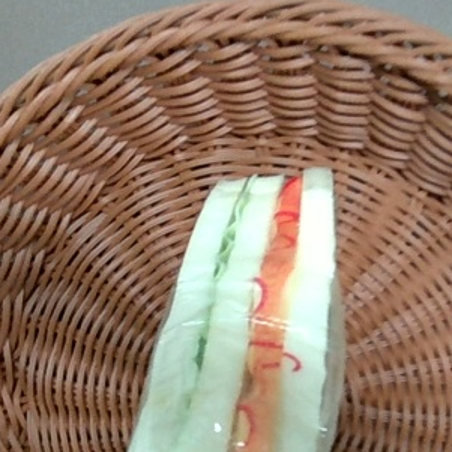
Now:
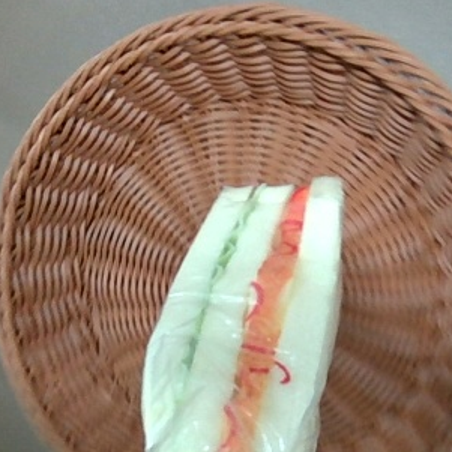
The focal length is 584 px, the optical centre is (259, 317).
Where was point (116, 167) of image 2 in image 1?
[74, 217]
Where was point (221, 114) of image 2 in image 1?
[230, 154]
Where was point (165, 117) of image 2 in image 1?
[151, 152]
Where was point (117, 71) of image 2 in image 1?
[89, 79]
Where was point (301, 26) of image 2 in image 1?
[371, 35]
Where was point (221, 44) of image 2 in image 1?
[248, 52]
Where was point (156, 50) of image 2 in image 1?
[152, 53]
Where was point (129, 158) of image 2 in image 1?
[95, 205]
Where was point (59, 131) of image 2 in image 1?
out of view
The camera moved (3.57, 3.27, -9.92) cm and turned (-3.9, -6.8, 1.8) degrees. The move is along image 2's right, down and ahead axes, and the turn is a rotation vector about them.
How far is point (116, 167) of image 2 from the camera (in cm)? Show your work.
Same point in image 1: (74, 217)
Lens distortion: small
Corrected for the turn = (74, 217) rotated by (3.9, 6.8, -1.8) degrees = (142, 184)
Disparity in x = 142 - 116 = 26 px
Pixels from centre = 142 - 259 = -117 px
Depth = (focal length · move right - pixels from centre · move ahead) / disparity = (584 · 3.57 - (-117) · (-9.92)) / 26 = (2084.88 - 1160.64) / 26 = 924.24 / 26 = 35.5 cm
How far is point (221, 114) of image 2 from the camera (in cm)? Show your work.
Same point in image 1: (230, 154)
Lens distortion: small
Corrected for the turn = (230, 154) rotated by (3.9, 6.8, -1.8) degrees = (294, 110)
Disparity in x = 294 - 221 = 73 px
Pixels from centre = 294 - 259 = 35 px
Depth = (focal length · move right - pixels from centre · move ahead) / disparity = (584 · 3.57 - 35 · (-9.92)) / 73 = (2084.88 - (-347.2)) / 73 = 2432.08 / 73 = 33.3 cm
